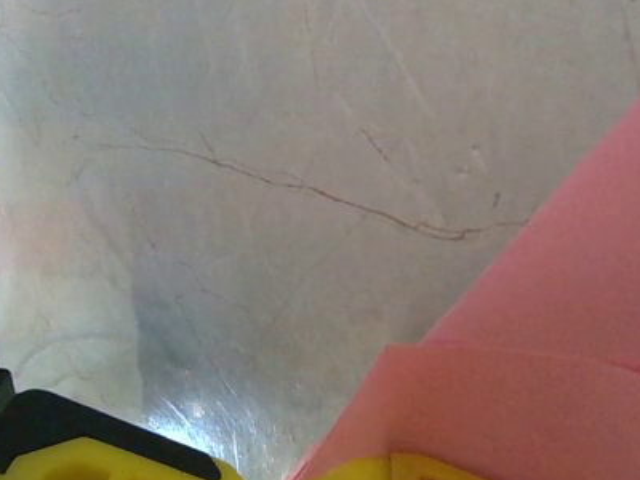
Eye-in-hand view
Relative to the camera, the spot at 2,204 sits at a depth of 260 millimetres.
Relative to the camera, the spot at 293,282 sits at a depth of 109 millimetres.
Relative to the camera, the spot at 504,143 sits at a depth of 70 millimetres.
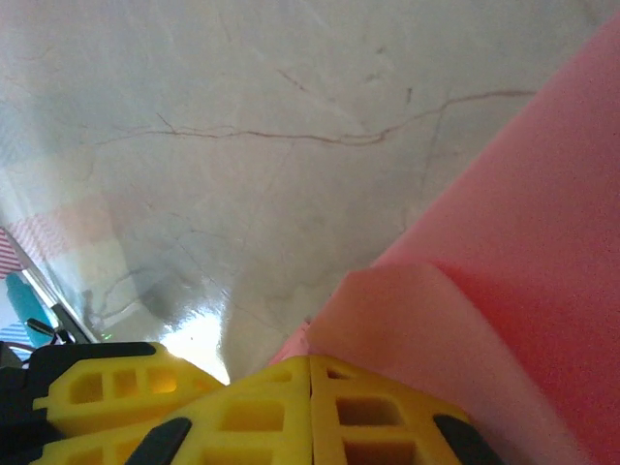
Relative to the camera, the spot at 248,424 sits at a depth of 72 millimetres.
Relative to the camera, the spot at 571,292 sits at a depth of 44 millimetres.
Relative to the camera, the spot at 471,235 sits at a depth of 50 millimetres.
